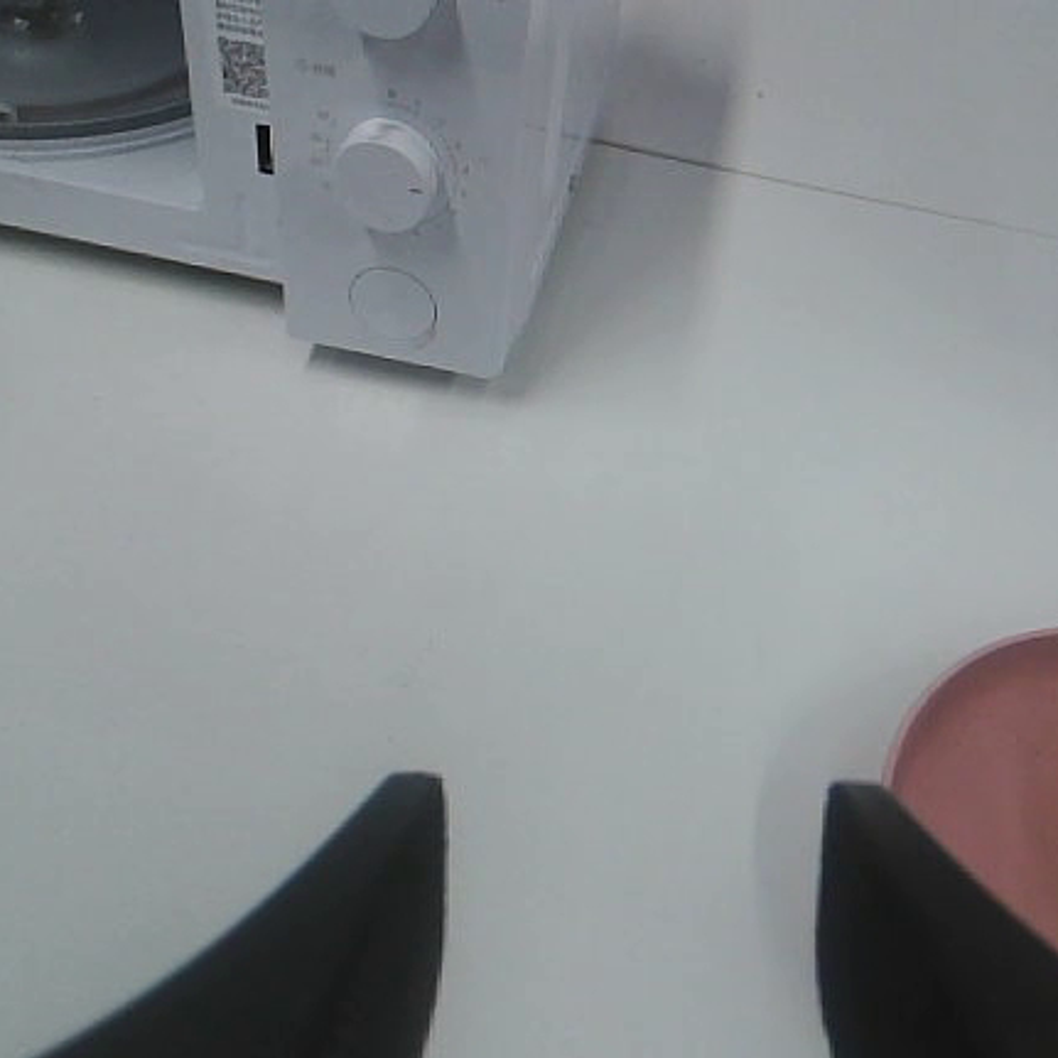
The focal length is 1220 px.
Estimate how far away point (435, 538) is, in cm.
47.5
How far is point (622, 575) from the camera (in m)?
0.471
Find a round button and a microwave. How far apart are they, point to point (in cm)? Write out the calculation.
Round button: at (389, 300), depth ≈ 49.7 cm
Microwave: at (374, 158), depth ≈ 43.2 cm
Offset in the image plane ≈ 3.8 cm
Depth offset = 49.7 − 43.2 = 6.5 cm
Total distance = √(offset in the image plane² + depth offset²) = √(3.8² + 6.5²) = 7.5 cm
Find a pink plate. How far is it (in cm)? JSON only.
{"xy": [983, 762], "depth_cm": 42.6}
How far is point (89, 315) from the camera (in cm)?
54.3
